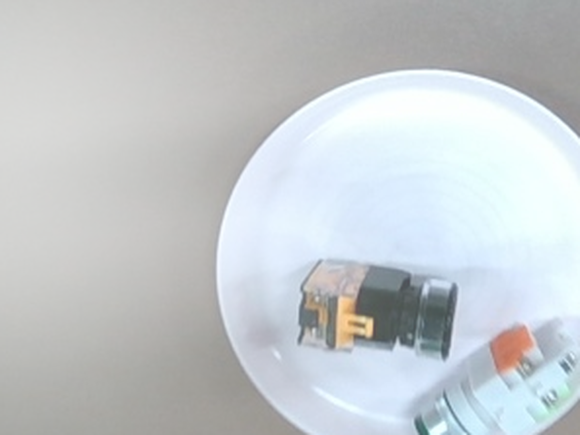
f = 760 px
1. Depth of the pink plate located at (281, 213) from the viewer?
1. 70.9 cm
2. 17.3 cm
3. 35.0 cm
3
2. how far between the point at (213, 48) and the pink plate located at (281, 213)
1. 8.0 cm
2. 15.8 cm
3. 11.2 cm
1
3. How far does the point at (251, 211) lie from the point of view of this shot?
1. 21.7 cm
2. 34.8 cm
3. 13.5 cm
2
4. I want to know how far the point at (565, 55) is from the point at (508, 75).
2.6 cm
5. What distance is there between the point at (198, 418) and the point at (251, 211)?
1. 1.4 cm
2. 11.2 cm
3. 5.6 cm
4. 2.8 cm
2
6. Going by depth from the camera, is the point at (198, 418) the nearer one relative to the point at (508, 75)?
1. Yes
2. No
2
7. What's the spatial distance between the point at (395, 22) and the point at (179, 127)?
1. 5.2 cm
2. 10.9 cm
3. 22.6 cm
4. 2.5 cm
2
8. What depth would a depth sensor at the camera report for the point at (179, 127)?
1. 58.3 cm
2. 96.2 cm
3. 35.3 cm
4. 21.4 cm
3
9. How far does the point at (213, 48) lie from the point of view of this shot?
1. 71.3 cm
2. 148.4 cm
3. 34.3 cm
3
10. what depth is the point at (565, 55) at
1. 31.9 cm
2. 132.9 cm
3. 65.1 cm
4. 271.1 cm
1
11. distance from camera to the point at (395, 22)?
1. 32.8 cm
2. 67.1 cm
1
